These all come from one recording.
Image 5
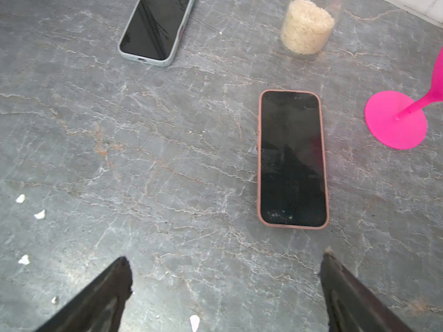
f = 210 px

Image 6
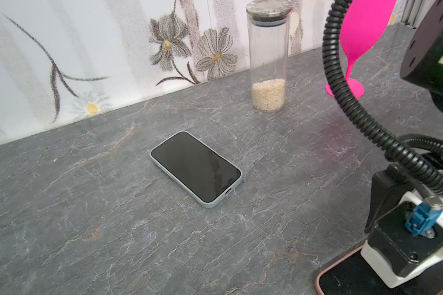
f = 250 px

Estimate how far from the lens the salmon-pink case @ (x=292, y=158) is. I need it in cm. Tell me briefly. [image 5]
Seen from the camera, the salmon-pink case @ (x=292, y=158) lies at a depth of 23.5 centimetres.
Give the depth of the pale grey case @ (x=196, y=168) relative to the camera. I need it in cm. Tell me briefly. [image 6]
The pale grey case @ (x=196, y=168) appears at a camera distance of 36.6 centimetres.
